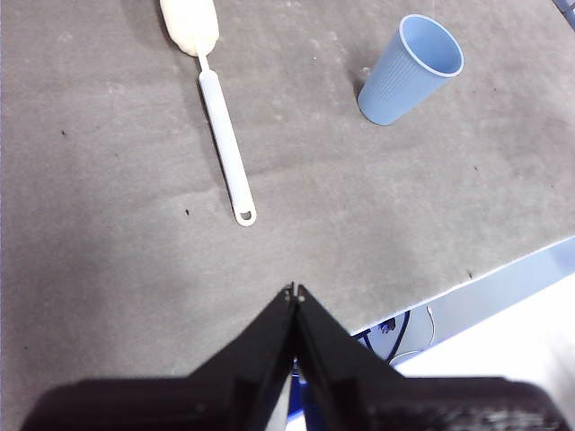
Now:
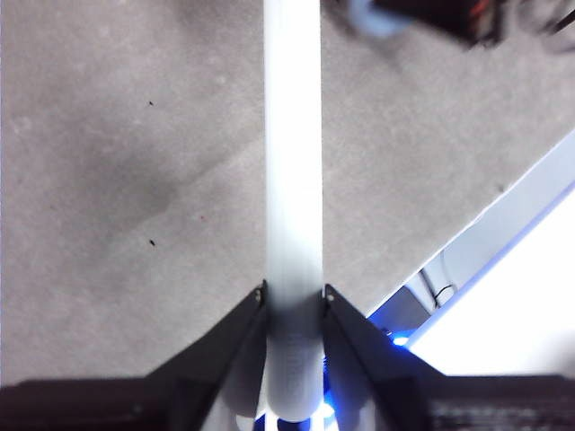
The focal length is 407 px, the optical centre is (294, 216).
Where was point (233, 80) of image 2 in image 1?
[286, 120]
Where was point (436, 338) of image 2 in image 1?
hidden
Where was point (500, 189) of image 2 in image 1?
[470, 275]
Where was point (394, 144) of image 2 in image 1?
[396, 211]
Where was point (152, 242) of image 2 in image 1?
[187, 212]
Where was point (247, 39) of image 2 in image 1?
[304, 98]
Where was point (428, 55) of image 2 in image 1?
[433, 159]
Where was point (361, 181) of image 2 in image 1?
[364, 229]
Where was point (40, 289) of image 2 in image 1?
[83, 214]
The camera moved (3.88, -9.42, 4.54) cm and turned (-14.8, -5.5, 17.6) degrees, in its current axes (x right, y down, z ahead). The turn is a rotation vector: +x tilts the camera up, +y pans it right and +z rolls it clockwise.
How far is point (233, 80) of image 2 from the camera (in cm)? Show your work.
Match in image 1: (286, 120)
Lens distortion: small
Without the rotation = (286, 120) rotated by (14.8, 5.5, -17.6) degrees = (277, 2)
Shift in y = 2 - 80 = -78 px
Pixels from centre = 2 - 216 = -214 px
Depth = (focal length × move down - pixels from centre × move ahead) / shift = (407 × (-9.42) - (-214) × 4.54) / (-78) = (-3833.94 - (-971.56)) / (-78) = -2862.38 / (-78) = 36.7 cm
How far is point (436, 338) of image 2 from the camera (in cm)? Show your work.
Match in image 1: hidden, so can't triangulate
Estimated depth ≈ 34.5 cm
